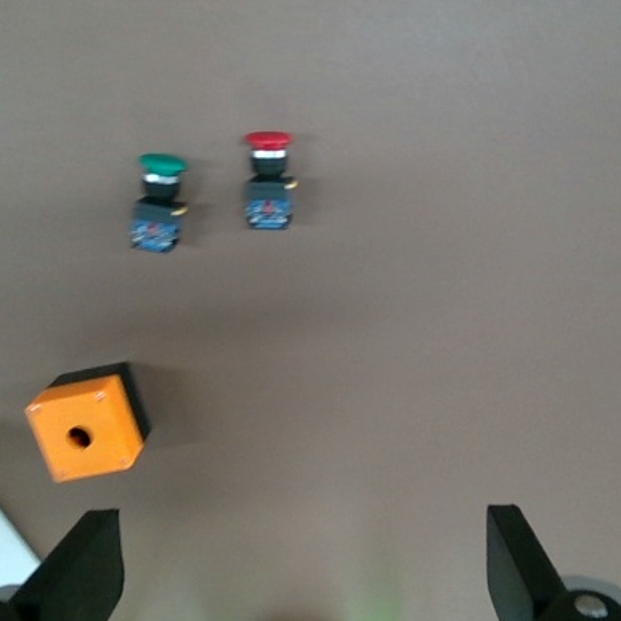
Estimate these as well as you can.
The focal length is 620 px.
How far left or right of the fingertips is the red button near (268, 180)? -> Left 5.0 cm.
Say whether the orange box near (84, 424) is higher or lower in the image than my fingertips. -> Higher.
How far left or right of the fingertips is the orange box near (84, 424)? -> Left 21.2 cm.
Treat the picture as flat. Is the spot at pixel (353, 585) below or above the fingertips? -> Below.
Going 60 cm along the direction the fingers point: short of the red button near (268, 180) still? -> No.
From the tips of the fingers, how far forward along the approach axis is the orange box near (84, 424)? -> About 36.5 cm.
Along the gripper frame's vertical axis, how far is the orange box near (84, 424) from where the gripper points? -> Down 9.8 cm.
